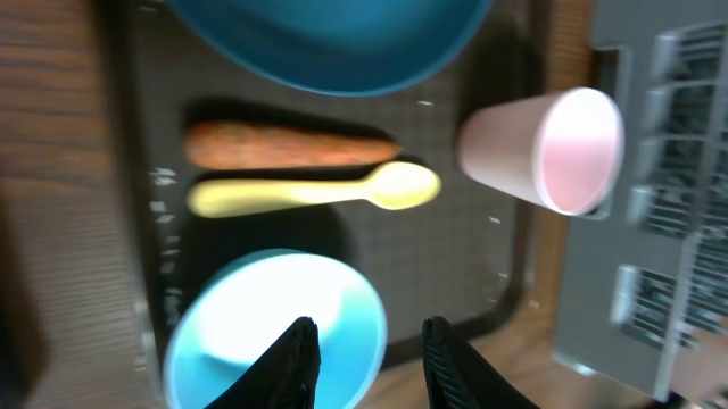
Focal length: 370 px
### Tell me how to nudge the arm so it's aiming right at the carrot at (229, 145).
left: 7.1cm; up: 1.6cm

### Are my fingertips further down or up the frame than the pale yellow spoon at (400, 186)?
down

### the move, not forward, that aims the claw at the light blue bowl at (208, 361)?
left: 9.8cm; down: 11.6cm

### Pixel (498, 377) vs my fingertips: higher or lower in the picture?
lower

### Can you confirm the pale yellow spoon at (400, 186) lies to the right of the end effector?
yes

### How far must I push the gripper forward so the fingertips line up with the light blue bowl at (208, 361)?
approximately 9.1cm

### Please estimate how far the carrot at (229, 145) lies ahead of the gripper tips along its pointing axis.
approximately 11.4cm

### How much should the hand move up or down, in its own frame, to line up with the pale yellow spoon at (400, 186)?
down: 3.0cm

